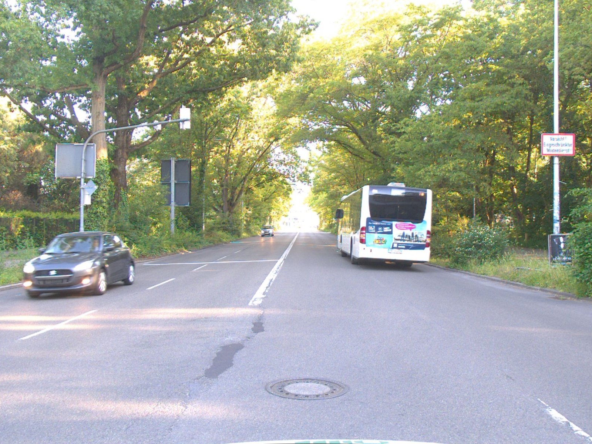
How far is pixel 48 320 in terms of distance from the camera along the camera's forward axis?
10556mm

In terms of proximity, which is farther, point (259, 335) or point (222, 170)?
point (222, 170)

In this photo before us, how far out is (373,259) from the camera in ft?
68.3

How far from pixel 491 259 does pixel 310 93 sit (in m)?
26.8

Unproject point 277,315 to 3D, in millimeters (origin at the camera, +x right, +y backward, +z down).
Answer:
(-309, -10015, 1496)

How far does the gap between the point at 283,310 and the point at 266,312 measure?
387 millimetres

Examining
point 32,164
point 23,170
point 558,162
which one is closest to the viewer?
point 558,162

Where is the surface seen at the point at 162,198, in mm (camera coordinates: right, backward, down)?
(-7436, -33396, -1250)

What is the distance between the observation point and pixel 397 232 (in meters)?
20.4

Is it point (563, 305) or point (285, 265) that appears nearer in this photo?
point (563, 305)

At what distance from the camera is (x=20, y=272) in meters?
19.7

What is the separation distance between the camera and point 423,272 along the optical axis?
68.5ft

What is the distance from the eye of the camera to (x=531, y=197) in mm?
35311

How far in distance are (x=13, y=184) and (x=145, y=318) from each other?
1618 inches

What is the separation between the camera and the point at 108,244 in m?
16.2

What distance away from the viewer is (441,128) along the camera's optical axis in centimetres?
2900

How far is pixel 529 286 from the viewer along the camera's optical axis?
52.9 feet

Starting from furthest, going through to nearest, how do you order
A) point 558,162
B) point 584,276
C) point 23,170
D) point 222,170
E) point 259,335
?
point 222,170 > point 23,170 > point 558,162 > point 584,276 > point 259,335

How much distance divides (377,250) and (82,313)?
1146 cm

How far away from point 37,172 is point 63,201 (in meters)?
2.95

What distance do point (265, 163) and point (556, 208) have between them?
47.0 meters

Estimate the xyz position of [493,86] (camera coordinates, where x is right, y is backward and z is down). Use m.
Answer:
(9.92, -29.81, -6.52)

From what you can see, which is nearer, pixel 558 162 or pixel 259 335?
pixel 259 335
